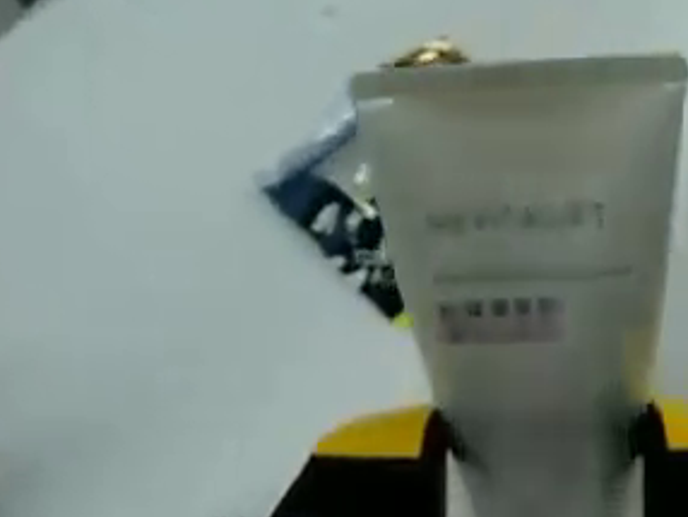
Operator: how far is the cream tube seen at (528, 294) from the white table seen at (147, 248) in real life
I need it in cm.
Robot: 33.2cm
Operator: Can you estimate how far the surface at (140, 102) is from the surface at (629, 68) (cm)?
Robot: 49.2cm
Operator: i need the depth for the white table seen at (147, 248)
I need it in cm.
Robot: 36.6cm
Operator: Report the point-to-point distance between the surface at (544, 258) and the surface at (491, 111). I need it in cm.
Robot: 2.8cm
Operator: how far away is the cream tube seen at (528, 294) from the camera in this shot
I need it in cm.
Robot: 9.0cm
Operator: how far is it the surface at (482, 292) to the surface at (624, 390)
I need it in cm.
Robot: 3.9cm
